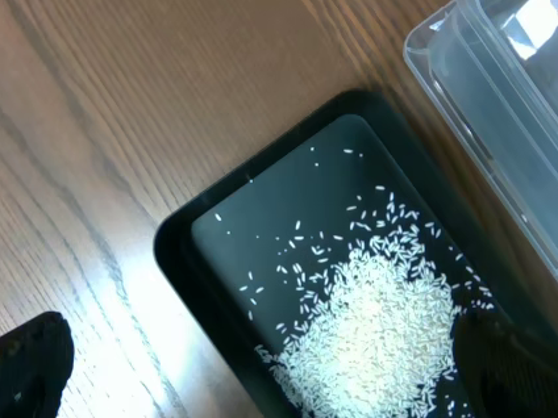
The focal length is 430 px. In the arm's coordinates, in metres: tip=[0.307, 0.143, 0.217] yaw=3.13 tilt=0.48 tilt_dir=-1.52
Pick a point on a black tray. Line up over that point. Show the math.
Black tray: at (298, 183)
Spot straight below the gripper: (267, 235)
Offset right in the picture ≈ 0.023 m
Offset up in the picture ≈ 0.039 m
Picture right, in the arm's axes = (cos(yaw), sin(yaw)) = (cos(3.13), sin(3.13)) = (-1.000, 0.012)
Picture up, in the arm's axes = (-sin(yaw), cos(yaw)) = (-0.012, -1.000)
Move = offset right × picture right + offset up × picture up = 0.023 × (-1.000, 0.012) + 0.039 × (-0.012, -1.000) = (-0.023, -0.039) m
Target = tip + move = (0.307, 0.143) + (-0.023, -0.039) = (0.284, 0.104) m
Distance to move = √((-0.023)² + (-0.039)²) = 0.045 m
Already lined up (within 0.02 m)? 0.045 ≥ 0.02, so no
